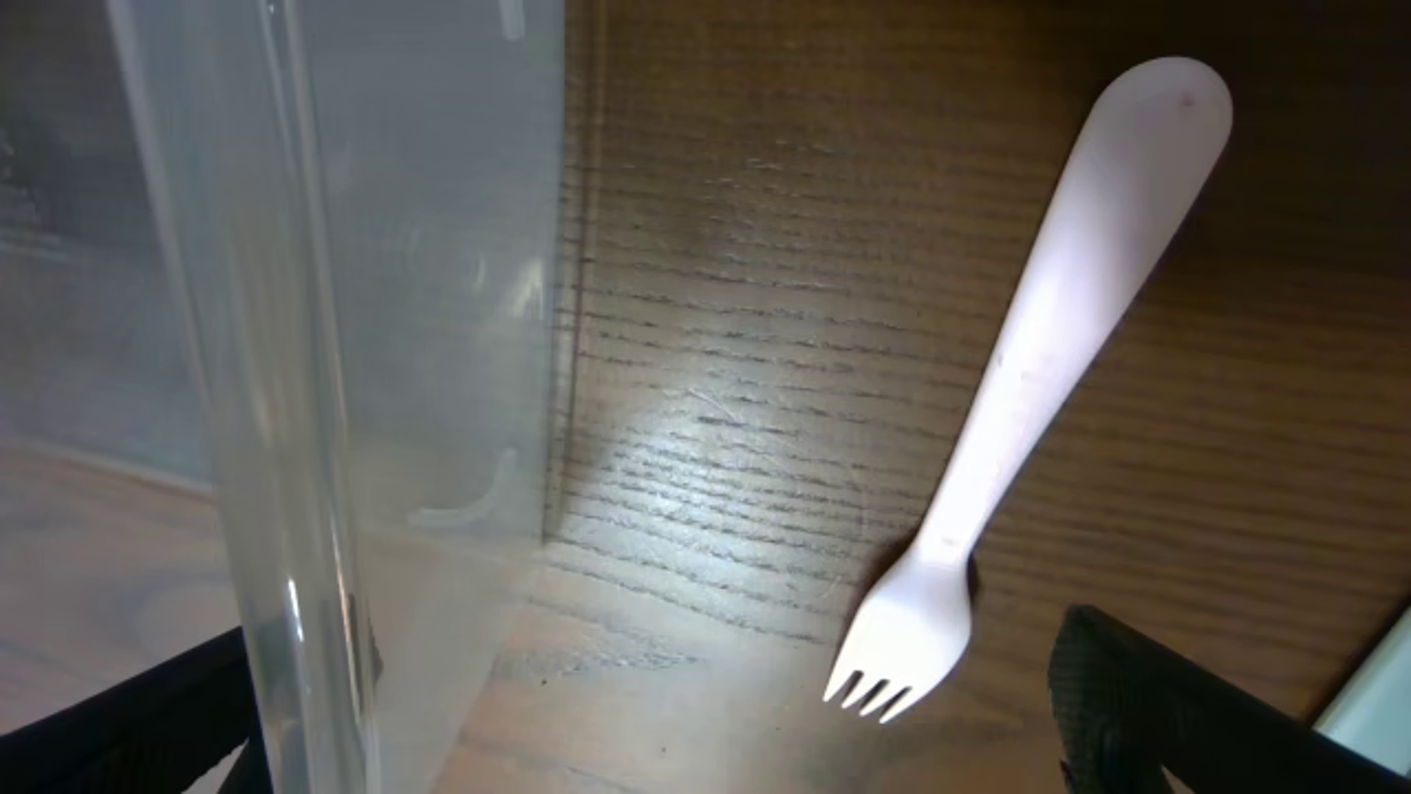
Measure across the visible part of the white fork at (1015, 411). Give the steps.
True span ≈ 15.6 cm
Edge pixels: (865, 712), (1191, 59)
Span in the image = √((1191 - 865)² + (712 - 59)²) = 730 px
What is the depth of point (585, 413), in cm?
16.5
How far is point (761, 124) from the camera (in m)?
0.13
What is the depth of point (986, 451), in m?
0.15
